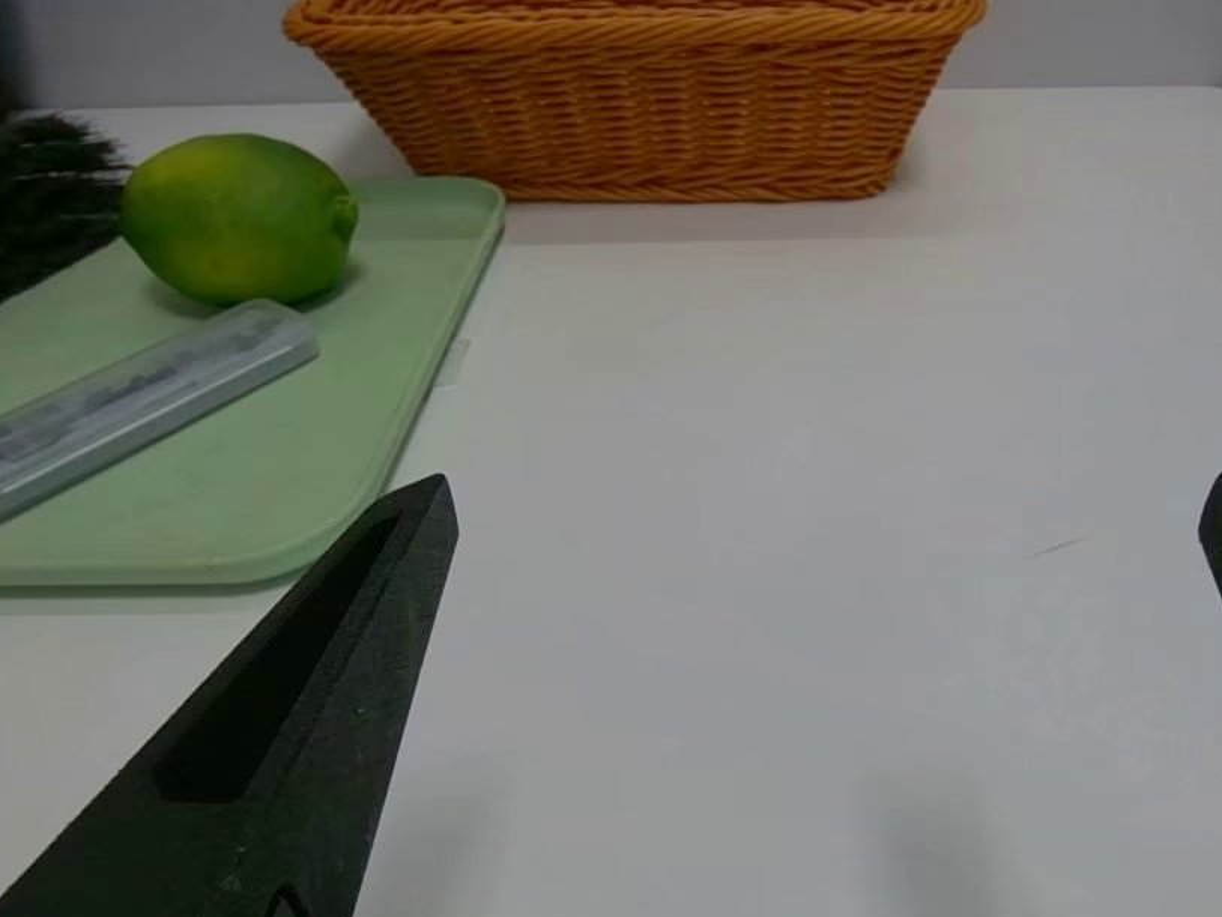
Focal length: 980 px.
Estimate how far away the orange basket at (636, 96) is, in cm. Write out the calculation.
True size ~ 24.7 cm
Edges: (356, 102), (928, 102)
Size in the image = 928 - 356 = 572 px
Depth = focal length * true size / size in the image = 980 * 24.7 / 572 = 42.3 cm
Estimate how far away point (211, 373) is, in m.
0.326
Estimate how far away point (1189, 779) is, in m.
0.216
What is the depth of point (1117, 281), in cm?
39.2
